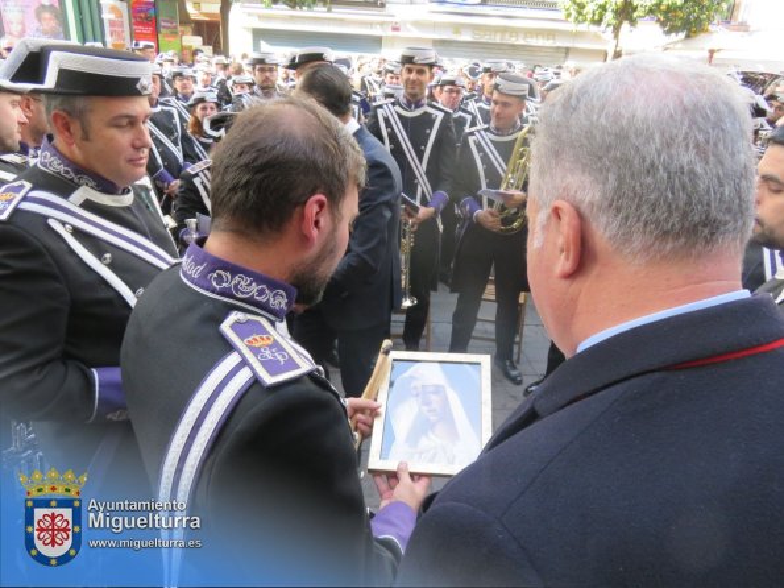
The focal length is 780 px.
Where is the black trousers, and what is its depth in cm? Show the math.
Pixel: (476, 282)
Endpoints: (492, 232), (496, 356)
Span in the image = sqrt((496 - 492)^2 + (356 - 232)^2) = 124 px
Physical span: about 61.6 cm
Depth = focal length * physical span / span in the image = 780 * 61.6 / 124 = 387.5 cm
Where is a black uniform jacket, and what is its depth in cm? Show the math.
Pixel: (369, 248)
Endpoints: (356, 327), (382, 145)
Span in the image = sqrt((382 - 356)^2 + (327 - 145)^2) = 184 px
Physical span: about 66.8 cm
Depth = focal length * physical span / span in the image = 780 * 66.8 / 184 = 283.2 cm
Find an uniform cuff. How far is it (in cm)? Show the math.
Pixel: (394, 524)
Endpoints: (376, 537), (413, 509)
Span in the image = sqrt((413 - 376)^2 + (537 - 509)^2) = 46 px
Physical span: about 9.9 cm
Depth = focal length * physical span / span in the image = 780 * 9.9 / 46 = 167.9 cm
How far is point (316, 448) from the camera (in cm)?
137.8
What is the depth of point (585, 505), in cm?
111.6
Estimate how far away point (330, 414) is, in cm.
141.0
